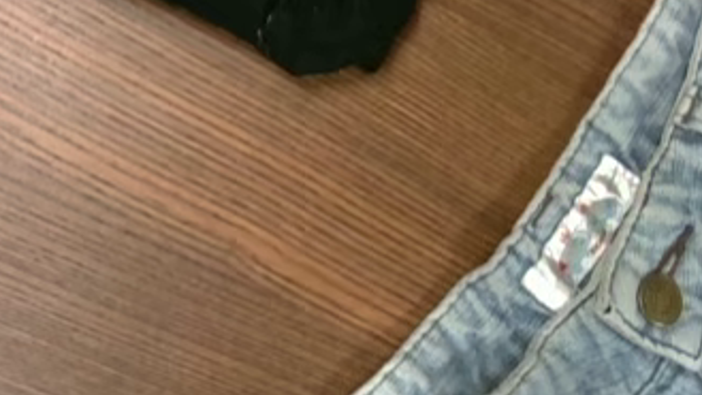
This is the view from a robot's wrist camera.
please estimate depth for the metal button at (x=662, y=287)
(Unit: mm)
Relative to the camera, the metal button at (x=662, y=287) sits at a depth of 224 mm.
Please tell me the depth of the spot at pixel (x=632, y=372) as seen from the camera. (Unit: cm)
The estimated depth of the spot at pixel (x=632, y=372) from the camera is 22.5 cm.
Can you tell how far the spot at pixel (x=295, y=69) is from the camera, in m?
From the lens, the spot at pixel (x=295, y=69) is about 0.198 m away.
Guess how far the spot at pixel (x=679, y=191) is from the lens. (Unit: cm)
Measured from the camera, the spot at pixel (x=679, y=191) is 22.5 cm away.
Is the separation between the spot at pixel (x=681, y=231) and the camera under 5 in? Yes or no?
No
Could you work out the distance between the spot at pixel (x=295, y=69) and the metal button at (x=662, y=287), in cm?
The spot at pixel (x=295, y=69) and the metal button at (x=662, y=287) are 13.8 cm apart.
